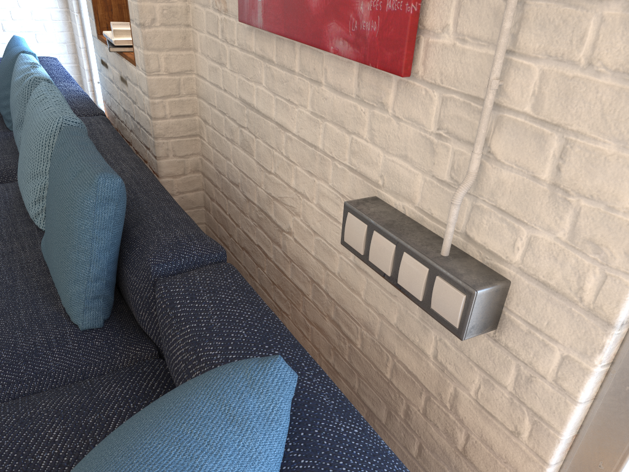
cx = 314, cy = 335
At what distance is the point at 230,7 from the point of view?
1.56 m

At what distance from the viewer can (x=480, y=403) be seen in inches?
40.7

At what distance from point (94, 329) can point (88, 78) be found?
336 centimetres

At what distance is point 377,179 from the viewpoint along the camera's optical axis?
3.75 feet

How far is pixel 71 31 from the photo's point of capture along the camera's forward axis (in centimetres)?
399

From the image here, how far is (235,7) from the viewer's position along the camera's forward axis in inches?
60.1

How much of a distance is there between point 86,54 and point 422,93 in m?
3.85

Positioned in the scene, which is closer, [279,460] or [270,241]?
[279,460]

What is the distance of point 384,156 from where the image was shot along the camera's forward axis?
110cm

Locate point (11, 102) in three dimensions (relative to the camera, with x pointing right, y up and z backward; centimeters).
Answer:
(-139, 107, -246)

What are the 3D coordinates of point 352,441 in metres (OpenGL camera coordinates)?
(0.06, -0.17, -0.88)

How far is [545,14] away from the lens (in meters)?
0.72

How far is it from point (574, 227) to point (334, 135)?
659 millimetres

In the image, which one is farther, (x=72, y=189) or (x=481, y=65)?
(x=72, y=189)

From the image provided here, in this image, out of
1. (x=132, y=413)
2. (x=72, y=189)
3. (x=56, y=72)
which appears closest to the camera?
(x=132, y=413)

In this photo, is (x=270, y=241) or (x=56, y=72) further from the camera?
(x=56, y=72)

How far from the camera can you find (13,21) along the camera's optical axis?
12.4 ft

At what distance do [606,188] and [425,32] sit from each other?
1.42 feet

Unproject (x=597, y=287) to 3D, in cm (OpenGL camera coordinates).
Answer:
(40, 7, -76)

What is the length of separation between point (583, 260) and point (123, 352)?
113 centimetres

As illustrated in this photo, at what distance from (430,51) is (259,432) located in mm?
702

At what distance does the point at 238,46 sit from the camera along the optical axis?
1574 millimetres

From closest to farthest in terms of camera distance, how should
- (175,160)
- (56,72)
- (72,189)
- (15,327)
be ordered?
1. (72,189)
2. (15,327)
3. (175,160)
4. (56,72)
